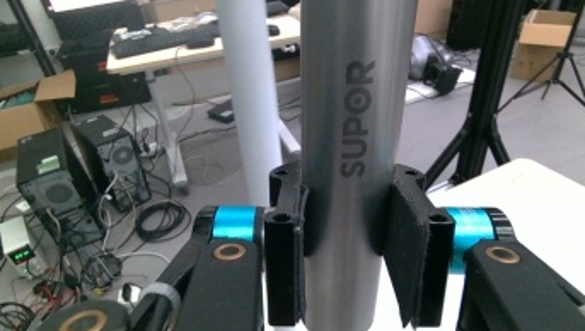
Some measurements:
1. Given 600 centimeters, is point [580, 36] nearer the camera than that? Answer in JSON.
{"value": true}
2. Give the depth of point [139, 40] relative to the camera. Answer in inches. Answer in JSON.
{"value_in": 59.6}
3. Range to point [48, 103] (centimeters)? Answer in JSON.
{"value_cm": 213.5}
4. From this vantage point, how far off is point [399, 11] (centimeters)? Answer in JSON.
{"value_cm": 7.5}
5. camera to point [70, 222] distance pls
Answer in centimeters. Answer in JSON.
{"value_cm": 143.6}
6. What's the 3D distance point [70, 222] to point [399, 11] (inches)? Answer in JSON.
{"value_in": 64.3}
